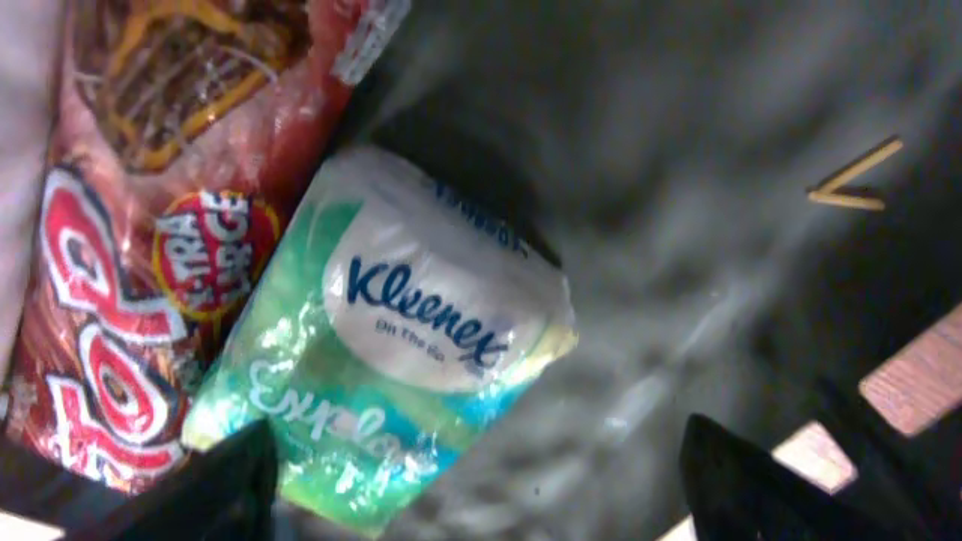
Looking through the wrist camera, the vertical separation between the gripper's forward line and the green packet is 2.8 centimeters up.
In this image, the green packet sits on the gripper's left.
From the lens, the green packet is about 8.2 centimeters away.
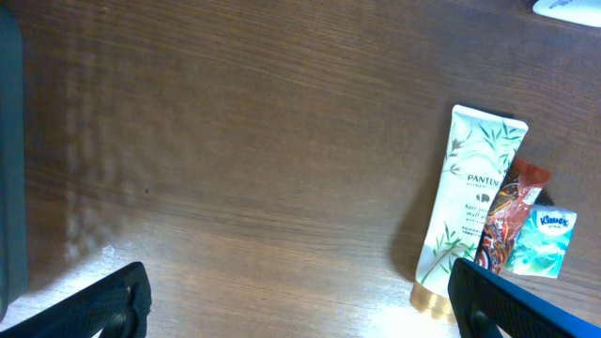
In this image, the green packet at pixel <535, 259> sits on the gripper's right.
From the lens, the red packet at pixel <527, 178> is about 29.3 centimeters away.
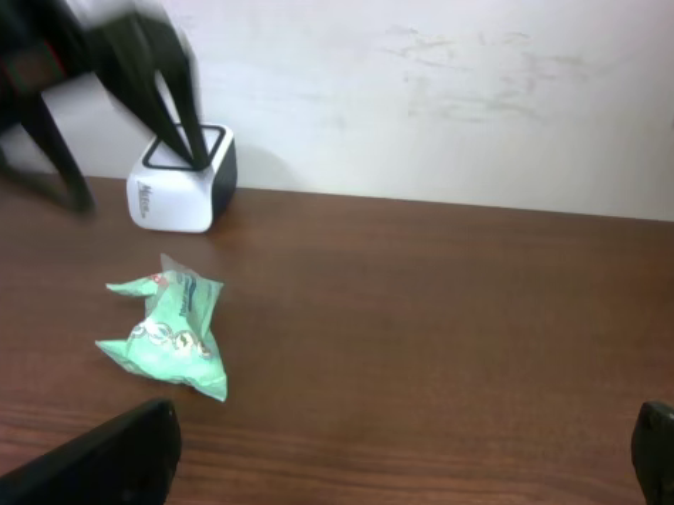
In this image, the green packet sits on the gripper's left.
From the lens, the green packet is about 29.7 centimeters away.
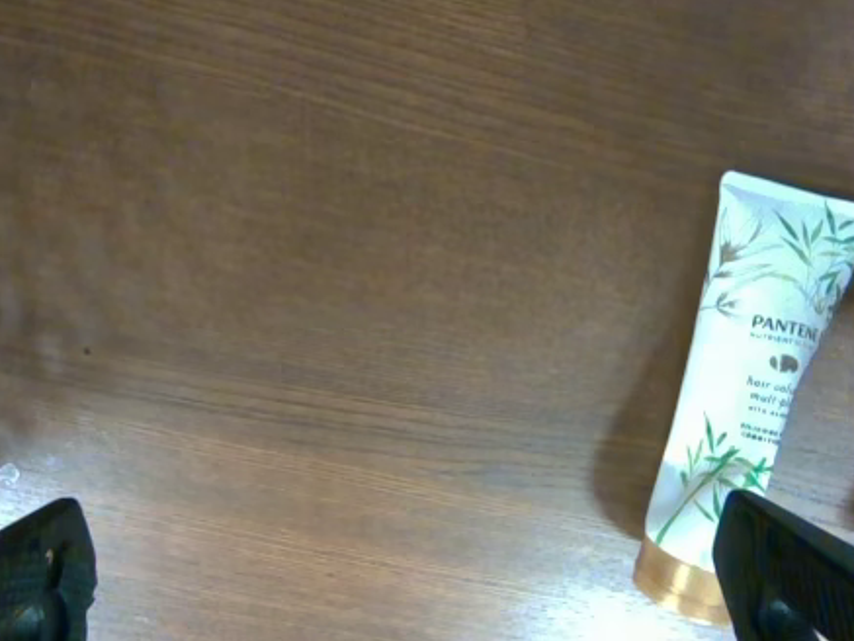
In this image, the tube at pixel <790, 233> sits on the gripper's right.
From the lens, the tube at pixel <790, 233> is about 29.7 centimeters away.
